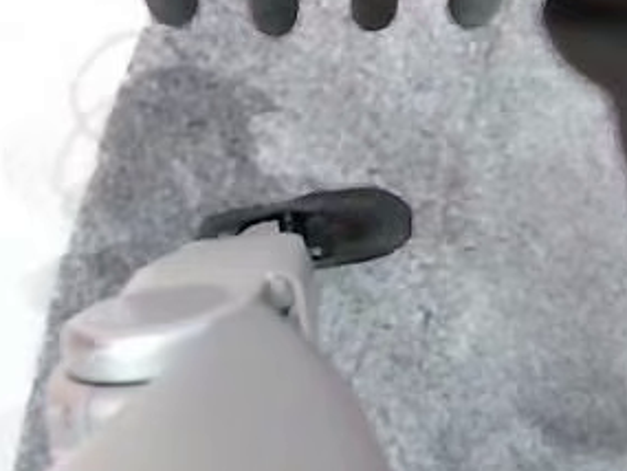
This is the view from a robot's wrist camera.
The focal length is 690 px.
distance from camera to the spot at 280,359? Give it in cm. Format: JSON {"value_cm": 26.5}
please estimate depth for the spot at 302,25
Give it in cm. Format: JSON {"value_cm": 64.9}
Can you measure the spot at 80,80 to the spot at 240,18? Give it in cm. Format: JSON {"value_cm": 16.3}
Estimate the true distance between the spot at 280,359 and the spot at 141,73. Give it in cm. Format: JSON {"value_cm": 45.5}
